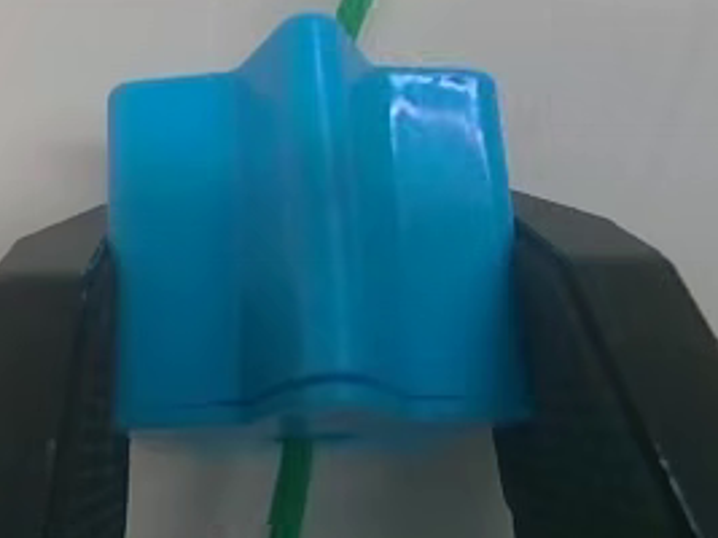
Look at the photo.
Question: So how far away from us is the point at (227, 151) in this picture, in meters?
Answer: About 0.084 metres.

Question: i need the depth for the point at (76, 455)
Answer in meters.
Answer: About 0.065 metres.

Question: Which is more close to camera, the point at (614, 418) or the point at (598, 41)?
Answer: The point at (614, 418).

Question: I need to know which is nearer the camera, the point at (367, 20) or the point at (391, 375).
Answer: The point at (391, 375).

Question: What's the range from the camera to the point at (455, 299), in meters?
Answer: About 0.082 metres.

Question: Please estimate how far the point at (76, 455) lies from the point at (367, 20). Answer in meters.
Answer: About 0.062 metres.

